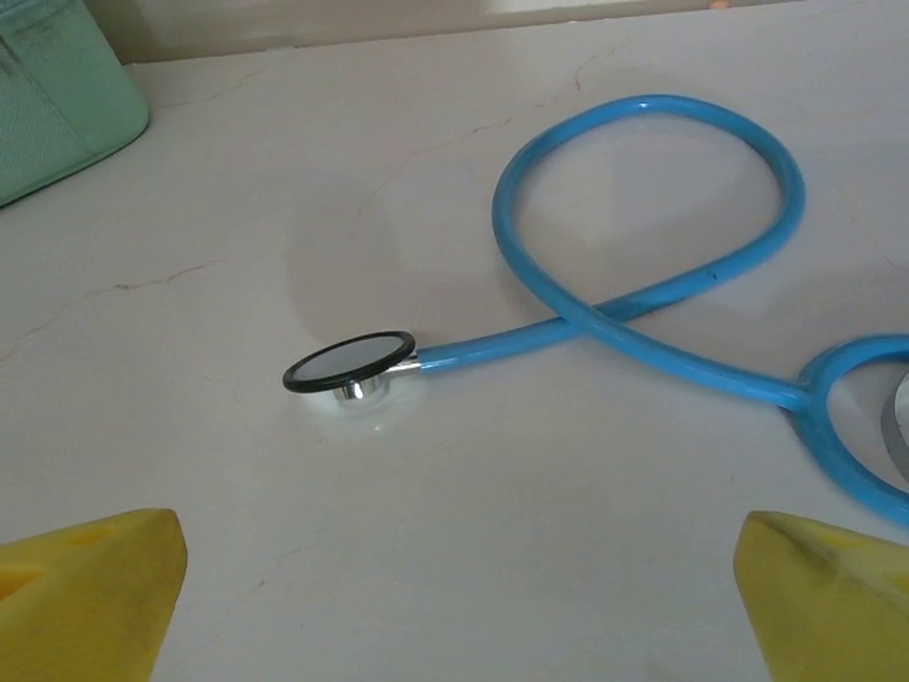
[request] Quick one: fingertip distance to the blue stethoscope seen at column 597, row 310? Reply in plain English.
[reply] About 4.9 inches from the blue stethoscope seen at column 597, row 310.
